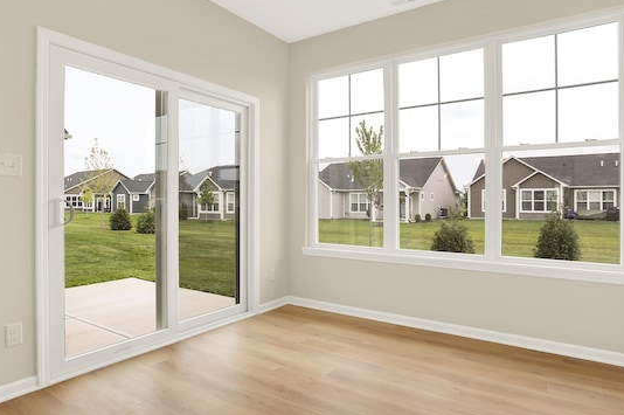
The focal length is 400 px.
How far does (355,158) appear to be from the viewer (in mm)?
4175

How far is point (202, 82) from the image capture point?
349cm

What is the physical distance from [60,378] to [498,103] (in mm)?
3837

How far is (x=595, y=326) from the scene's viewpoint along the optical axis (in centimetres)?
301

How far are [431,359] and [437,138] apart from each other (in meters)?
1.93

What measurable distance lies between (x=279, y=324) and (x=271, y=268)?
74cm

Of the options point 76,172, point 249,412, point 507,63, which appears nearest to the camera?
point 249,412

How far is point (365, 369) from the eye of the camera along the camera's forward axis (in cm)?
280

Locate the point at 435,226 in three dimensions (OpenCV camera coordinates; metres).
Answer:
(1.15, 0.17, 3.77)

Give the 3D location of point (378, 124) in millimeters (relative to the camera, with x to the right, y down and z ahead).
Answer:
(667, -846, 4060)

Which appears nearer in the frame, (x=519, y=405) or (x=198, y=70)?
(x=519, y=405)

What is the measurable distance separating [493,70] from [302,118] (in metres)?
1.98

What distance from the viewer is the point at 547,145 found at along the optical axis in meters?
3.21

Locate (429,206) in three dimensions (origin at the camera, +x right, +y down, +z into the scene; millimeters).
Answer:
(1101, -13, 3784)

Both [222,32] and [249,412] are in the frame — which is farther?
[222,32]

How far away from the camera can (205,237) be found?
144 inches

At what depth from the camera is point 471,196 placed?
11.7 feet

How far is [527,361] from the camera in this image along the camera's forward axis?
297 cm

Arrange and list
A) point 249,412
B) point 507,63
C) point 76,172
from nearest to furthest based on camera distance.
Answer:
point 249,412 < point 76,172 < point 507,63

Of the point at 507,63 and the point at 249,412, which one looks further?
the point at 507,63

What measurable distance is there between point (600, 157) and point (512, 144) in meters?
0.61

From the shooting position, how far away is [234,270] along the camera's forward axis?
400 cm

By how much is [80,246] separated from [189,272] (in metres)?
0.99
